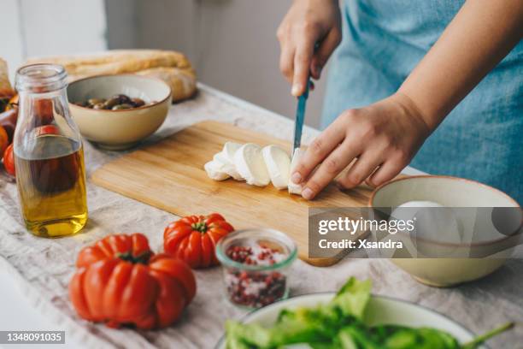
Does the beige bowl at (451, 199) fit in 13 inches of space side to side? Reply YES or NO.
YES
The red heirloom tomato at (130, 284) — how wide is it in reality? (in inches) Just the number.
4.4
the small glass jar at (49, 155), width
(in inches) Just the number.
2.8
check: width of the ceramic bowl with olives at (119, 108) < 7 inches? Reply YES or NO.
YES
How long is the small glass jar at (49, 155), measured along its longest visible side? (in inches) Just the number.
7.0
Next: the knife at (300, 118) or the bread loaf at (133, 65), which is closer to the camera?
knife
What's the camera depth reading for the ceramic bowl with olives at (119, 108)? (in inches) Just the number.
43.3
